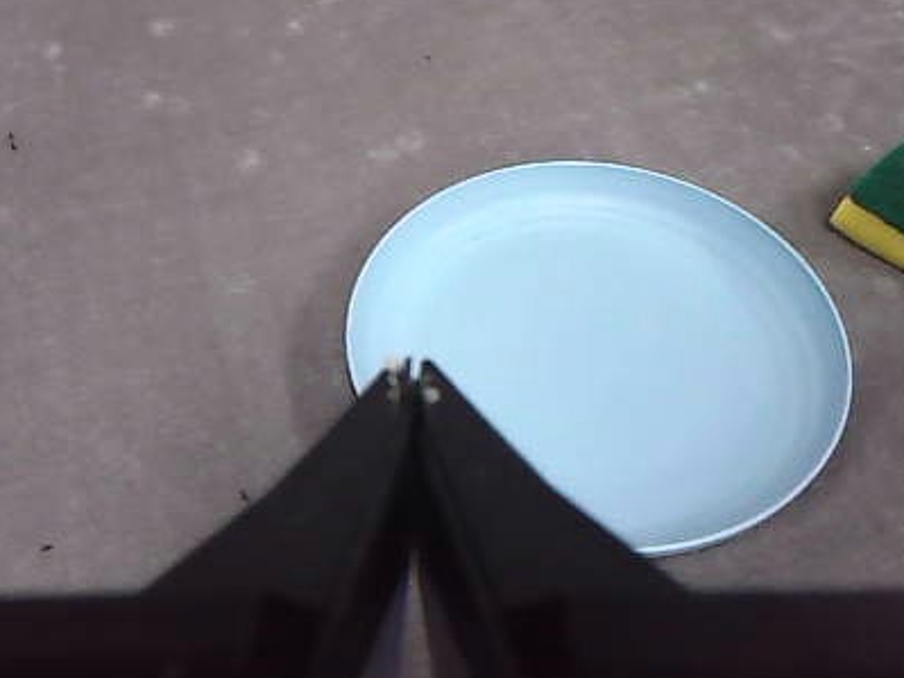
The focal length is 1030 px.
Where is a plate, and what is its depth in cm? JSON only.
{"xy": [624, 320], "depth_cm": 44.7}
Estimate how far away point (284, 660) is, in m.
0.062
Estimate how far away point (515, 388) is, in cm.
42.3
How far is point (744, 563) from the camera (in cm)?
36.9
